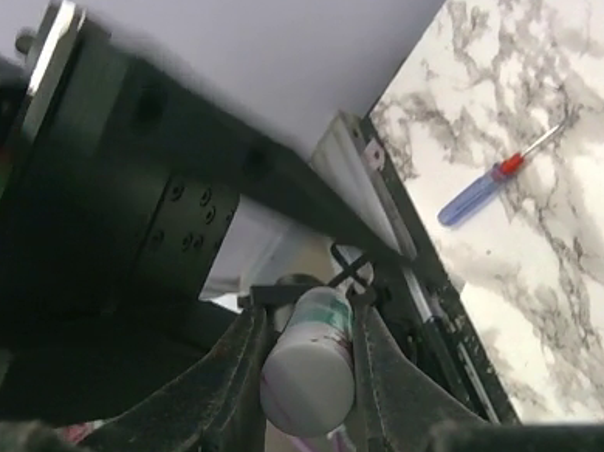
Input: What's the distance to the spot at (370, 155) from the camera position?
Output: 62.1 cm
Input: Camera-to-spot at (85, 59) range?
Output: 11.7 cm
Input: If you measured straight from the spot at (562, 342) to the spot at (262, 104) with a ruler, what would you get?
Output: 39.8 cm
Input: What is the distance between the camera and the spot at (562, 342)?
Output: 37.2 cm
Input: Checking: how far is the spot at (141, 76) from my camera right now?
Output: 11.6 cm
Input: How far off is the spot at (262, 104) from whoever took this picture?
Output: 64.6 cm
